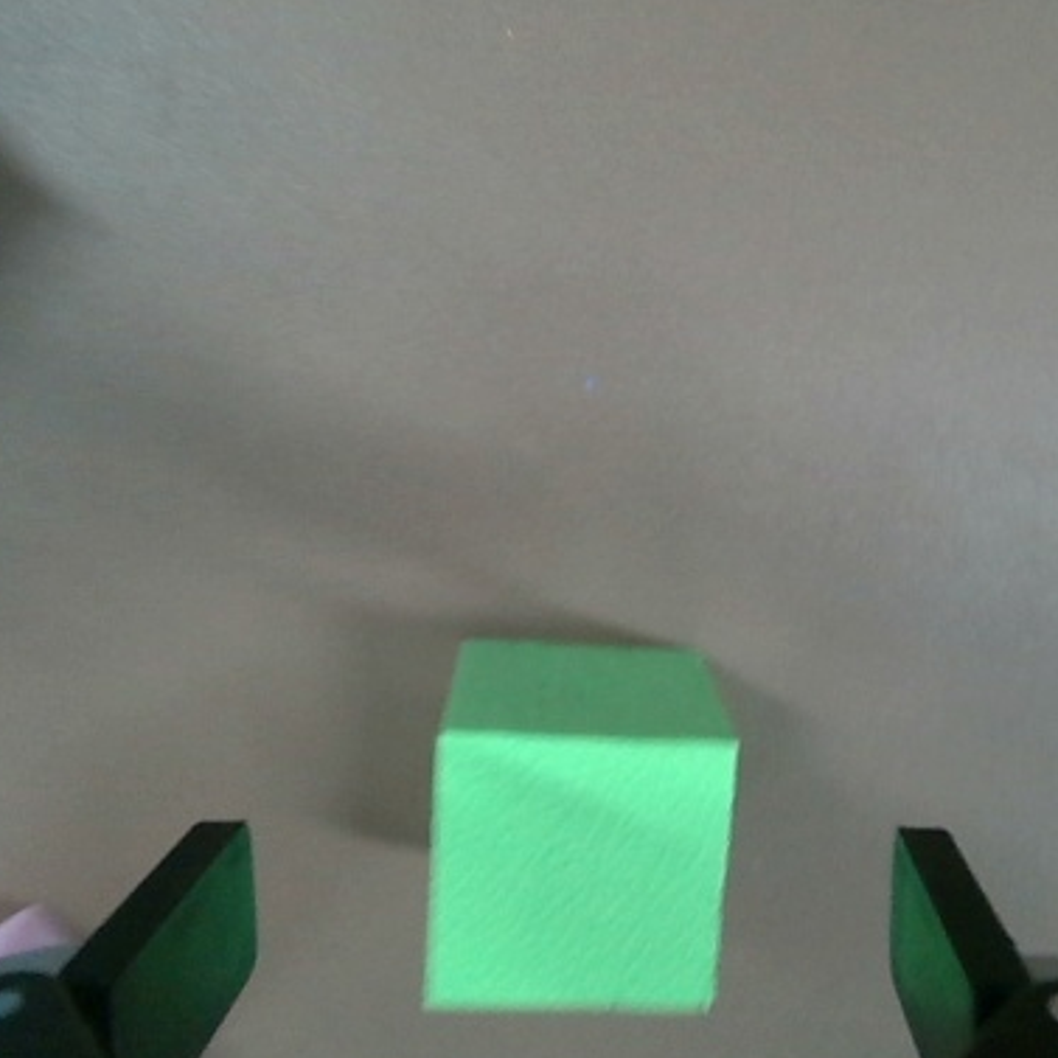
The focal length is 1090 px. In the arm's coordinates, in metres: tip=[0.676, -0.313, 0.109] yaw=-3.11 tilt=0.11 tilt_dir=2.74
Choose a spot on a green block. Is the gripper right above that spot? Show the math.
Green block: pixel (582, 823)
Spot straight below the gripper: (561, 756)
Gap right in the picture ≈ 0.004 m
Gap up in the picture ≈ -0.014 m
Picture right, in the arm's axes = (cos(yaw), sin(yaw)) = (cos(-3.11), sin(-3.11)) = (-1.000, -0.032)
Picture up, in the arm's axes = (-sin(yaw), cos(yaw)) = (0.032, -1.000)
Move = gap right × picture right + gap up × picture up = 0.004 × (-1.000, -0.032) + (-0.014) × (0.032, -1.000) = (-0.004, 0.014) m
New position = tip + move = (0.676, -0.313) + (-0.004, 0.014) = (0.672, -0.299) m
Distance to move = √((-0.004)² + 0.014²) = 0.015 m
Lined up (within 0.02 m)? 0.015 < 0.02, so yes
